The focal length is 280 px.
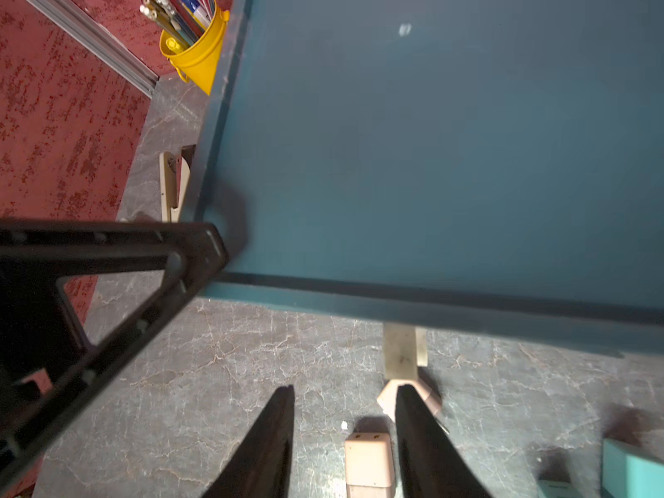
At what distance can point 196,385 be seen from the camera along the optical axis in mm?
369

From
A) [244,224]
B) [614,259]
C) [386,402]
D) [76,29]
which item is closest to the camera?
[614,259]

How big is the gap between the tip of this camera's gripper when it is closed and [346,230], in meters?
0.055

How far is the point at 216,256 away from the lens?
99 mm

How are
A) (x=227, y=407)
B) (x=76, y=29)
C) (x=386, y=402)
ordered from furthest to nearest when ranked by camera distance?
1. (x=76, y=29)
2. (x=227, y=407)
3. (x=386, y=402)

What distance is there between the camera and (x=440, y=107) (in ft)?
0.309

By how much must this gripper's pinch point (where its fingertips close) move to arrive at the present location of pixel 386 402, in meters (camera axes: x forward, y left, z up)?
(0.160, -0.046, -0.082)

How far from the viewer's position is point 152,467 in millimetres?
364

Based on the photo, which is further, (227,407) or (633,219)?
(227,407)

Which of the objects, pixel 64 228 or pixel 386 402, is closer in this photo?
pixel 64 228

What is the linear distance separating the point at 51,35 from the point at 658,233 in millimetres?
770

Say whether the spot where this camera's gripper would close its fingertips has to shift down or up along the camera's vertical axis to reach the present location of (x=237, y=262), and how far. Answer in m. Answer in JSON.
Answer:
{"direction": "up", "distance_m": 0.044}

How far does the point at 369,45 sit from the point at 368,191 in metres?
0.060

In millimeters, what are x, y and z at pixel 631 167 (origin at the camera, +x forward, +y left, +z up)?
(69, -77, 20)

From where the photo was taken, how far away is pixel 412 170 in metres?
0.093

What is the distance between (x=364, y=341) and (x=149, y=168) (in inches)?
19.00

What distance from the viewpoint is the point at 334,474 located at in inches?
11.06

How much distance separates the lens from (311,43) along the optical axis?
124 millimetres

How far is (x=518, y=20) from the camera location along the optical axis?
90 mm

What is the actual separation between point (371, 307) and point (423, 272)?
0.72 inches

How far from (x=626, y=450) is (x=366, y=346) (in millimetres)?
205

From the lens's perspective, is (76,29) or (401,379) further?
(76,29)

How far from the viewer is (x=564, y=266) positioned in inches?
2.72

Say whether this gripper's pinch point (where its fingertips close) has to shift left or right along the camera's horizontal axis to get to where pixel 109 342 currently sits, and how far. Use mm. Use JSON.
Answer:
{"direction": "left", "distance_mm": 62}

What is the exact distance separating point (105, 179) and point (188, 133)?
0.695 feet

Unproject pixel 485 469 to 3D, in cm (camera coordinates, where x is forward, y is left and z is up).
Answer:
(23.7, -13.2, -17.6)

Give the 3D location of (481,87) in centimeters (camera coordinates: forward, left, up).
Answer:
(9.0, -5.0, 5.0)
